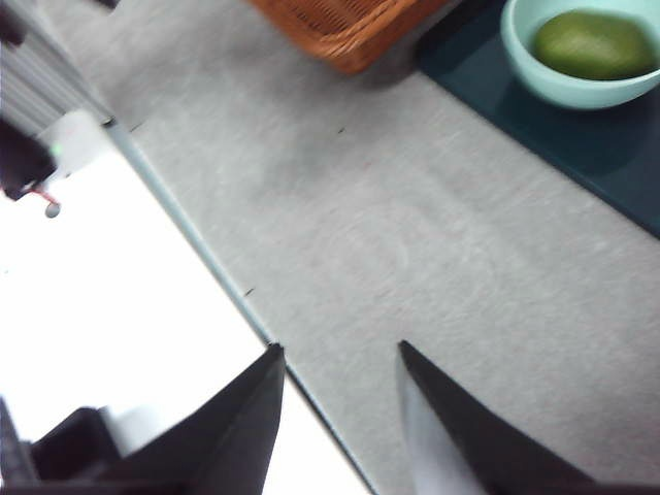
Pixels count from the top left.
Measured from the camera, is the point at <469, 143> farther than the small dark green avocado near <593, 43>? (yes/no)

Yes

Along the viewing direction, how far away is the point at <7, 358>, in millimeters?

~393 millimeters

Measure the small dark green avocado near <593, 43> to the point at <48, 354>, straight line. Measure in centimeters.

~46.9 centimeters

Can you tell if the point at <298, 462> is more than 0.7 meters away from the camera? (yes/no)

No

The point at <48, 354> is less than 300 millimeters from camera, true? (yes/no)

No

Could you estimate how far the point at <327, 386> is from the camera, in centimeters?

~32.1 centimeters

